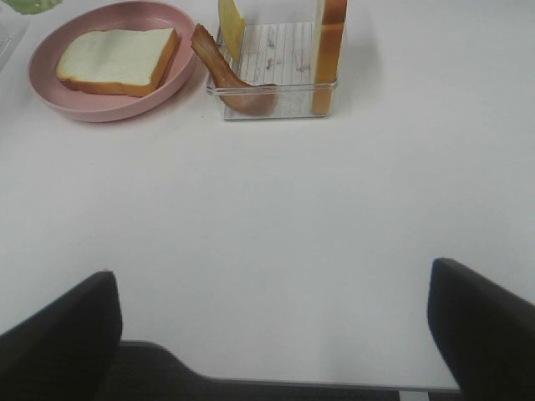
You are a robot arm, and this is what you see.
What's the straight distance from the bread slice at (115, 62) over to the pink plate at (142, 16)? 11 centimetres.
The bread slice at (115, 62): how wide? 13 centimetres.
